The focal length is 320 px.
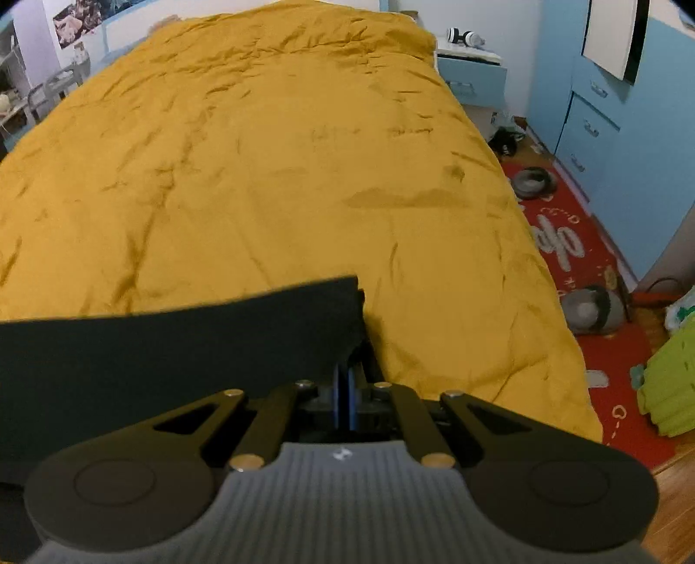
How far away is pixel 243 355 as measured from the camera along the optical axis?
0.17m

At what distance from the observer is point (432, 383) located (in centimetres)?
18.1

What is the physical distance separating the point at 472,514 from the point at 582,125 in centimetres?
155.2

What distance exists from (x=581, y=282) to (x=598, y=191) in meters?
0.45

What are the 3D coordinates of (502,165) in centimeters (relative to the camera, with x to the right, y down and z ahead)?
(73.0, -58.9, 129.7)

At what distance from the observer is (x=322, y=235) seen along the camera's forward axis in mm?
257

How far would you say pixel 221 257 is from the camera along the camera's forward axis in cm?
25.2

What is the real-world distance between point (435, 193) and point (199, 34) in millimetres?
1209

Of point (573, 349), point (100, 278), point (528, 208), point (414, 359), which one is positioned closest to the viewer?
point (414, 359)

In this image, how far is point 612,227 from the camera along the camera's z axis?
0.91 m

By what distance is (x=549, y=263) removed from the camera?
3.086 ft

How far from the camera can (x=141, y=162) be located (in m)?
0.40

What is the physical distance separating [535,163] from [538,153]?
0.13 meters

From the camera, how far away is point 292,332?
173 mm

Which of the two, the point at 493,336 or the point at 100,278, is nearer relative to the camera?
the point at 493,336

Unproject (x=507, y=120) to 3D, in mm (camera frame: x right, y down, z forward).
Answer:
(812, -859, 1309)

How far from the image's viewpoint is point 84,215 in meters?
0.33

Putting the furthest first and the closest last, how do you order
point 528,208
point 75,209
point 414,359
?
point 528,208 > point 75,209 > point 414,359

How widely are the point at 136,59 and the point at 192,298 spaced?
128.7 centimetres

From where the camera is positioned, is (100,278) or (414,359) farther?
(100,278)

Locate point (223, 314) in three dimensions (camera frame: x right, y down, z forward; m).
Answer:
(-0.070, 0.013, 0.177)

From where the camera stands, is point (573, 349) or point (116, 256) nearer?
point (573, 349)

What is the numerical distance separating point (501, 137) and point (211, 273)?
1.58 m
